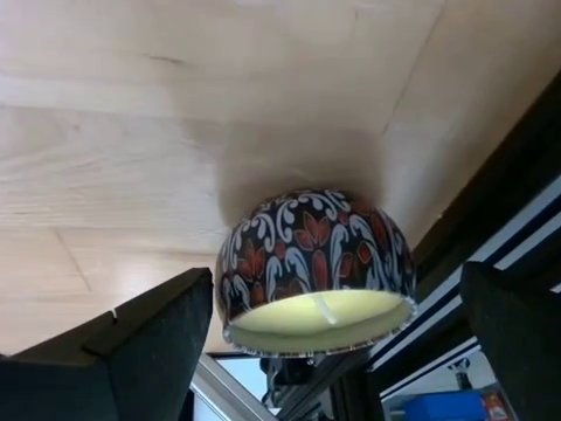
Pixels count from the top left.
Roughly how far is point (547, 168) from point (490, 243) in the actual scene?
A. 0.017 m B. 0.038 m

B

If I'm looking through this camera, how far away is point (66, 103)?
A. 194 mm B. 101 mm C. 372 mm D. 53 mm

B

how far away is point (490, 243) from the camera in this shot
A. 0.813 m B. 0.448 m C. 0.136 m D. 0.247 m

C

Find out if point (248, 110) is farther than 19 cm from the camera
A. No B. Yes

A

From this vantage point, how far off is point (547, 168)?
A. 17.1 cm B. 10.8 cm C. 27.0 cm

B

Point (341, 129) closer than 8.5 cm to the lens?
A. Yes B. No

B

